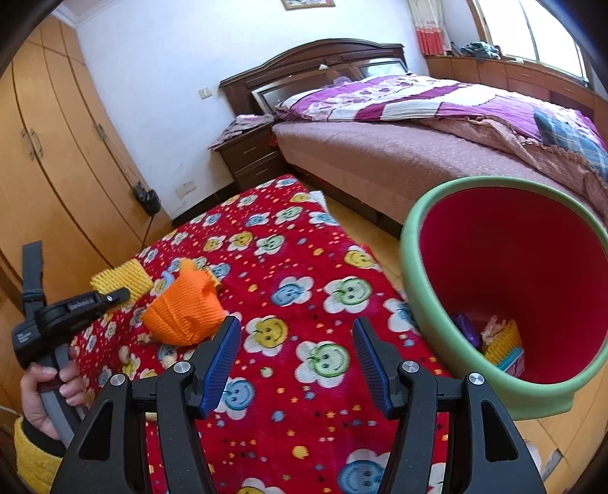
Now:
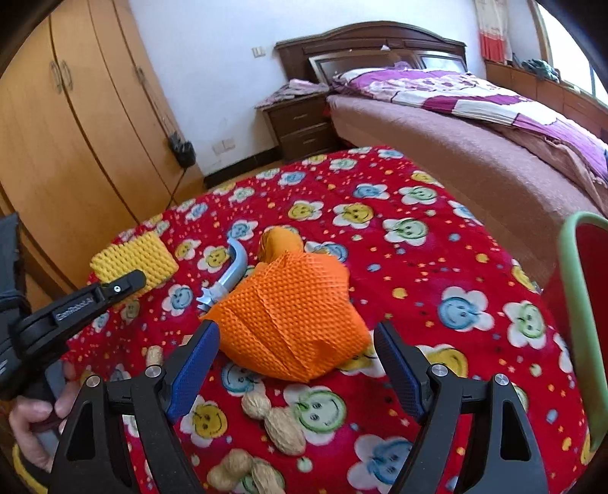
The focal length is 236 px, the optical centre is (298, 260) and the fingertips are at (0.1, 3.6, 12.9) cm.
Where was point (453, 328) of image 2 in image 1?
[278, 305]
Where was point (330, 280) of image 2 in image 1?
[193, 285]
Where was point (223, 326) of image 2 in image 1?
[150, 318]
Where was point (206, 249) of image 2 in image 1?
[156, 281]
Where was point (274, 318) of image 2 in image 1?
[170, 308]
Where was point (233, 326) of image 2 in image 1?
[154, 317]
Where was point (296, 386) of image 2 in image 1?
[189, 349]
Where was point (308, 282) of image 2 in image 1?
[183, 288]
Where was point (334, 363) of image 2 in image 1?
[200, 331]
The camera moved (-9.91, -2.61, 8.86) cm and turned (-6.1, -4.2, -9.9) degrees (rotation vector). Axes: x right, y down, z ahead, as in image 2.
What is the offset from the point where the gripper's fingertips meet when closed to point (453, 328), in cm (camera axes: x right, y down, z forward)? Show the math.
Match in image 1: (278, 305)
Lens distortion: too large to triangulate
Estimated depth ≈ 11.6 cm
Right of the camera ≈ 9.4 cm
Down from the camera ≈ 4.1 cm
From the fingertips = (right, down, depth) − fingertips = (9.4, 4.1, 11.6) − (0.1, 3.6, 12.9) = (9.3, 0.5, -1.3) cm
If I closed now, would that point be between the fingertips? no
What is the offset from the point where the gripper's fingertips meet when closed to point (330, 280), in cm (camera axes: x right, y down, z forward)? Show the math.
Match in image 1: (193, 285)
Lens distortion: too large to triangulate
Estimated depth ≈ 12.0 cm
Right of the camera = (x − centre x) × depth / focal length = (330 − 298) × 12.0 / 236 = 1.6 cm
Down from the camera = (y − centre y) × depth / focal length = (280 − 260) × 12.0 / 236 = 1.0 cm
From the fingertips = (right, down, depth) − fingertips = (1.6, 1.0, 12.0) − (0.1, 3.6, 12.9) = (1.5, -2.6, -0.9) cm
If I closed now, would that point be between the fingertips? no
